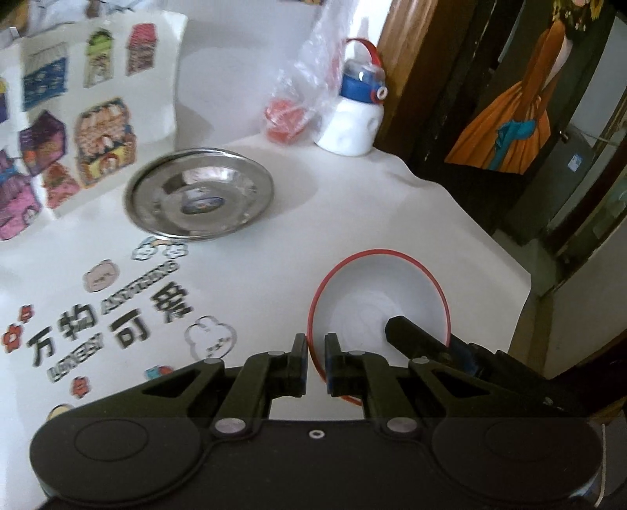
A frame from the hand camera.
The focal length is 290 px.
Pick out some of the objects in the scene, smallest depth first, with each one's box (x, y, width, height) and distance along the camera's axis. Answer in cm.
- white bowl with red rim: [307, 249, 144, 131]; 17.0 cm
- round metal plate: [124, 148, 150, 93]; 32.1 cm
- clear plastic bag: [263, 0, 94, 144]; 36.1 cm

